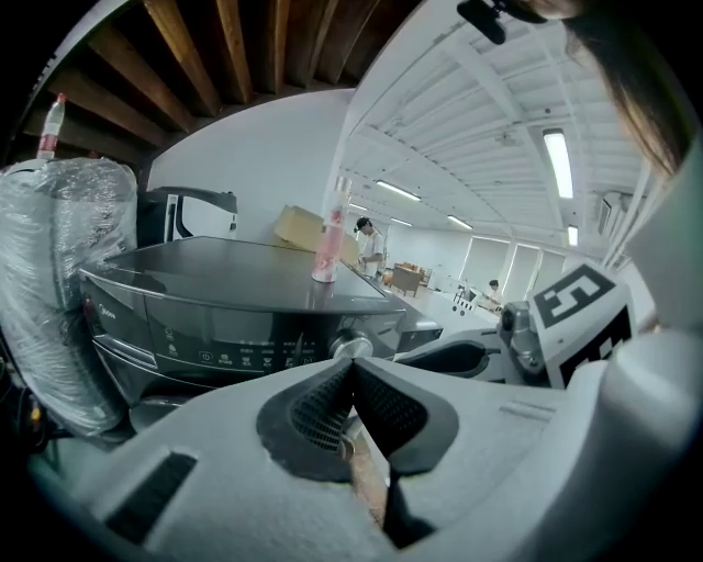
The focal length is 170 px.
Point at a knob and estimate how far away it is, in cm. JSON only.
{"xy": [349, 344], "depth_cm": 21.6}
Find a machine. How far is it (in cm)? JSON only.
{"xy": [227, 301], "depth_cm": 16.5}
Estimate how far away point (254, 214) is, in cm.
129.1
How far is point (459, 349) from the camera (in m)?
0.141
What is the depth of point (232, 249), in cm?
42.6
